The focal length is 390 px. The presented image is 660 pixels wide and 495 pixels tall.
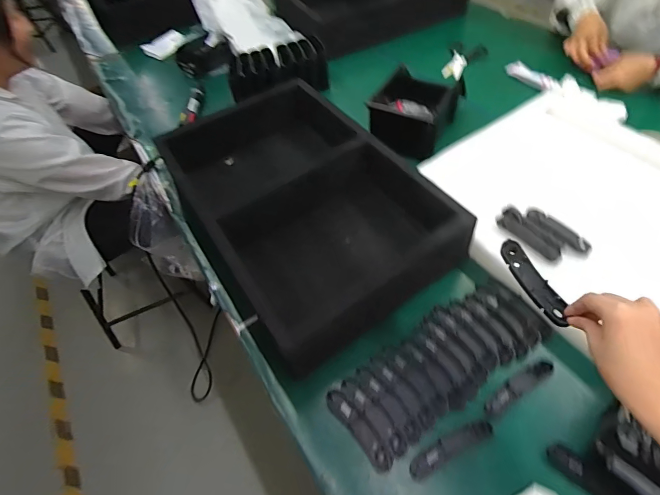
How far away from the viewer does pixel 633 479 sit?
458 mm

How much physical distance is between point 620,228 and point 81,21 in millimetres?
1887

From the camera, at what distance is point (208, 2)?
1312mm

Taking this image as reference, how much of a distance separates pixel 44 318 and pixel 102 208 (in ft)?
3.111

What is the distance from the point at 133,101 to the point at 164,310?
2.975ft

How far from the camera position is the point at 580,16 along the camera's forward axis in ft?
3.263

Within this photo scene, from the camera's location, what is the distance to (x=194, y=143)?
0.855m

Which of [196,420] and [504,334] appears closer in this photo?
[504,334]

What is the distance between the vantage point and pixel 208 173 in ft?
2.856

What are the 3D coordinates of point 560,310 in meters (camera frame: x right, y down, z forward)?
(0.276, 0.073, 0.456)

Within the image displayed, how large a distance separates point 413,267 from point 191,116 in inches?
30.47

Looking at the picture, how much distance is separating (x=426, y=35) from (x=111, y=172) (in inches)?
40.46

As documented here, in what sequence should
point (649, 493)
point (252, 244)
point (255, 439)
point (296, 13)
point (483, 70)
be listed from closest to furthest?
point (649, 493) → point (252, 244) → point (483, 70) → point (296, 13) → point (255, 439)

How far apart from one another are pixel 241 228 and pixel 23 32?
0.683 meters

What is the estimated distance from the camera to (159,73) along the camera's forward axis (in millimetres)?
1289

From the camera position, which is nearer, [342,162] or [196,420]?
[342,162]

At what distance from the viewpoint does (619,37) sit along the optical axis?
1070 millimetres

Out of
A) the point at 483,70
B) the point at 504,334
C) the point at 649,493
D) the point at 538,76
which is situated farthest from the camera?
the point at 483,70

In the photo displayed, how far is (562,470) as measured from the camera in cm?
50.2

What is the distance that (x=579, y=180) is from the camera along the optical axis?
2.514 feet

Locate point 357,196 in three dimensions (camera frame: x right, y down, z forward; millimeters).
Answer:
(58, -110, 798)

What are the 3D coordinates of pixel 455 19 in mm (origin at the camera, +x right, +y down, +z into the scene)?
(427, -779, 1244)

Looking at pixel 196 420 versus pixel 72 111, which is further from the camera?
pixel 196 420
